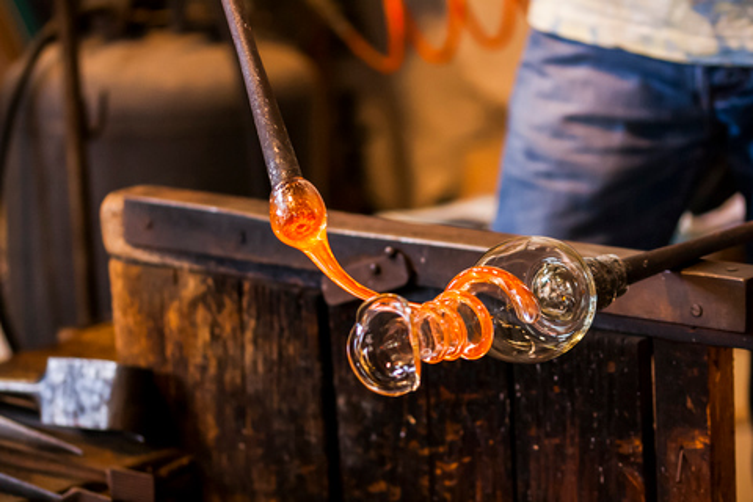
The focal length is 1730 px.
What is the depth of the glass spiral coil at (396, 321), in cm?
120.1
